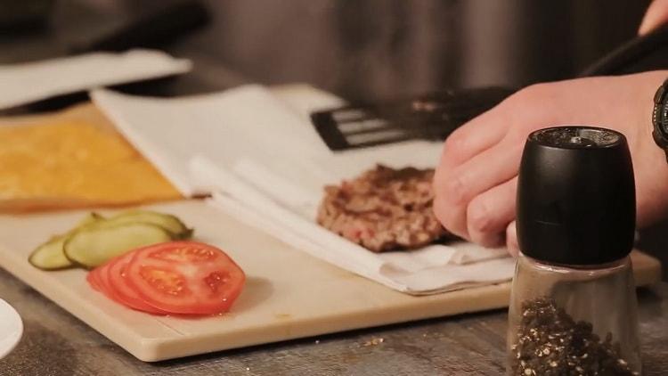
farther from camera: the black grinder cap located at (575, 196) or the folded napkin located at (287, 178)?
Answer:
folded napkin
farther from camera: the tomato slice located at (185, 277) or the metal spatula located at (403, 118)?
Answer:
metal spatula
The length of the tomato slice located at (185, 277) is what? Use m. Number only.
Answer:
0.07
What is the distance between the metal spatula located at (403, 118) and the tomato slice located at (185, 277), measured point to point? Use m. Number only.
Answer:
0.33
What's the 3D distance the black grinder cap located at (575, 196) to the folded napkin located at (287, 178)? Use m. Number only.
Answer:
0.43
What's the distance from my viewpoint to the cooked burger patty located at (383, 209)? Use m. Number only.
Answer:
1.27
Width across the black grinder cap located at (575, 196), please. Use m. Number only.
Answer:
0.06
